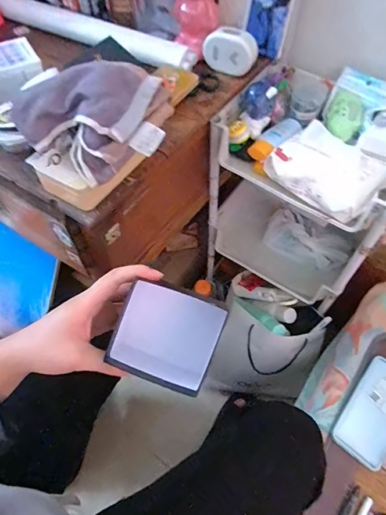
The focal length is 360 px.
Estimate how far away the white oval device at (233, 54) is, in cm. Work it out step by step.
Endpoints: (202, 51), (258, 51)
Actual size ≈ 8.4 cm
Size in the image = 258 − 202 = 56 px
Distance = focal length × actual size / size in the image = 360 × 8.4 / 56 = 54.0 cm
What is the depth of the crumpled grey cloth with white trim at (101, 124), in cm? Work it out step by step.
Endpoints: (36, 152), (159, 77)
Actual size ≈ 15.1 cm
Size in the image = √((159 − 36)² + (152 − 77)²) = 144 px
Distance = focal length × actual size / size in the image = 360 × 15.1 / 144 = 37.8 cm
